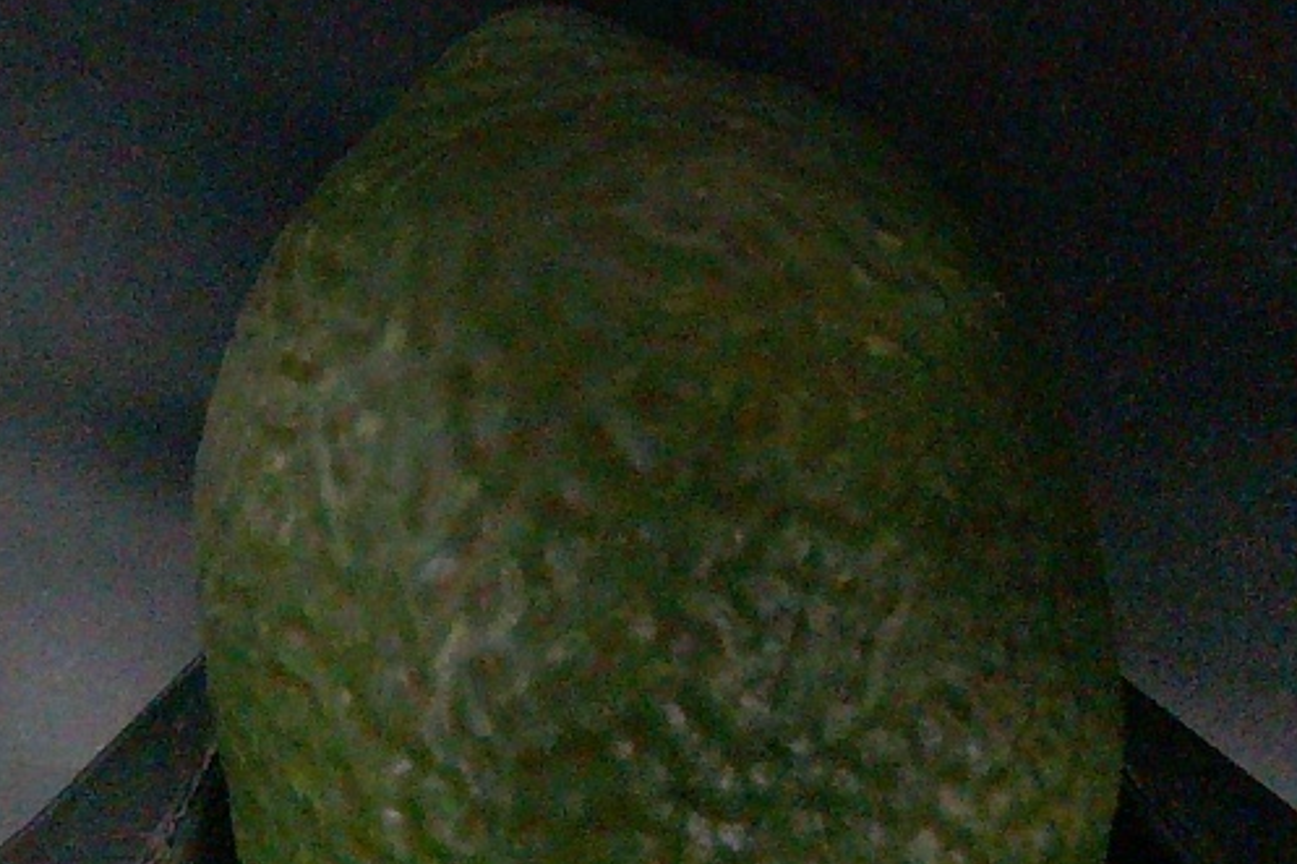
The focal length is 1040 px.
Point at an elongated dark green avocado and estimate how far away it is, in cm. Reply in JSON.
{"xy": [661, 609], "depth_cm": 5.3}
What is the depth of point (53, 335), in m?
0.104
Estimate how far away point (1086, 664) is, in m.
0.063
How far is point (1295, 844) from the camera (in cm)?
6.6
